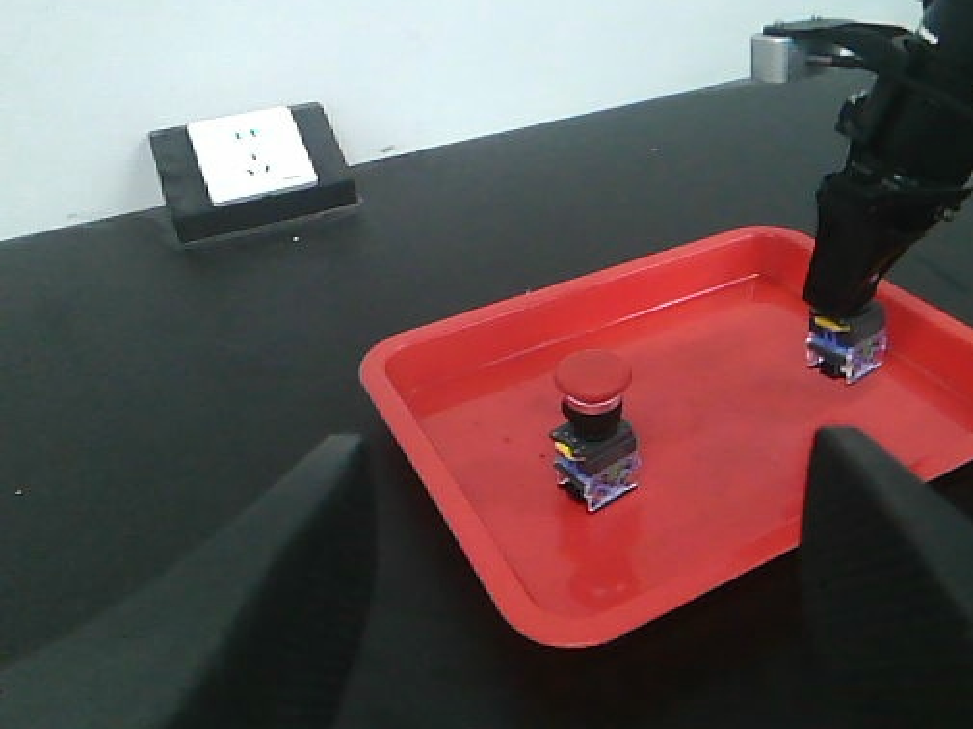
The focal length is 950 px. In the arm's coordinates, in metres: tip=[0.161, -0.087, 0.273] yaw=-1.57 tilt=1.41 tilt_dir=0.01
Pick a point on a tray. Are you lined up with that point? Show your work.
Tray: pixel (725, 405)
Going straight down, the gripper lands: below the image
Error right in the image ≈ 0.076 m
Error up in the image ≈ 0.344 m
Image right, in the arm's axes = (cos(yaw), sin(yaw)) = (cos(-1.57), sin(-1.57)) = (0.001, -1.000)
Image up, in the arm's axes = (-sin(yaw), cos(yaw)) = (1.000, 0.001)
Move = error right * image right + error up * image up = 0.076 * (0.001, -1.000) + 0.344 * (1.000, 0.001) = (0.344, -0.076) m
Target = tip + move = (0.161, -0.087) + (0.344, -0.076) = (0.505, -0.163) m
Length of the move = sqrt(0.344^2 + (-0.076)^2) = 0.352 m
Lined up (within 0.02 m)? 0.352 >= 0.02, so no
